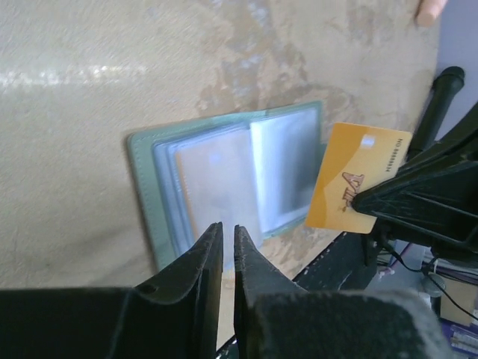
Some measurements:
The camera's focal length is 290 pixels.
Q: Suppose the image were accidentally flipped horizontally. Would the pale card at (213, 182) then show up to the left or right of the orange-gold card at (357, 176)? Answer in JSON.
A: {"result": "right"}
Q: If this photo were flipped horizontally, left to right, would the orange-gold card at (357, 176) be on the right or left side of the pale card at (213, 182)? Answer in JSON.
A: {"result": "left"}
